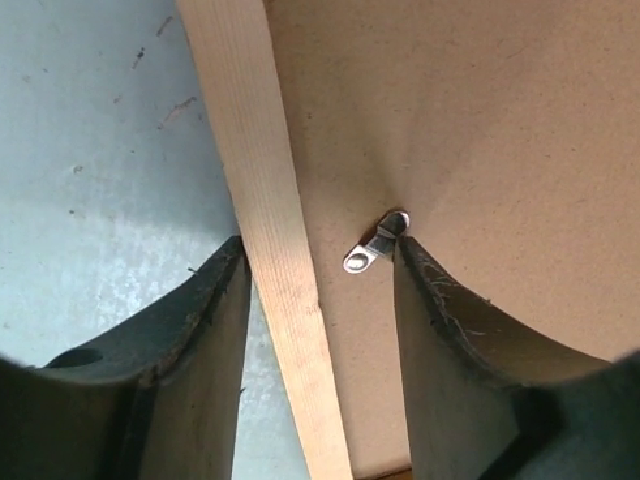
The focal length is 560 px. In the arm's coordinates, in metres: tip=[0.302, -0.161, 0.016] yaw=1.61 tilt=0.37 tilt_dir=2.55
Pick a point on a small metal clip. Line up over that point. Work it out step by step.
Small metal clip: at (357, 265)
Spot straight below the gripper: (327, 243)
Offset right in the picture ≈ 0.009 m
Offset up in the picture ≈ -0.009 m
Picture right, in the arm's axes = (cos(yaw), sin(yaw)) = (cos(1.61), sin(1.61)) = (-0.039, 0.999)
Picture up, in the arm's axes = (-sin(yaw), cos(yaw)) = (-0.999, -0.039)
Move = offset right * picture right + offset up * picture up = 0.009 * (-0.039, 0.999) + (-0.009) * (-0.999, -0.039) = (0.009, 0.009) m
New position = tip + move = (0.302, -0.161) + (0.009, 0.009) = (0.311, -0.152) m
Length of the move = sqrt(0.009^2 + 0.009^2) = 0.013 m
Lined up before moving (within 0.02 m)? 0.013 < 0.02, so yes
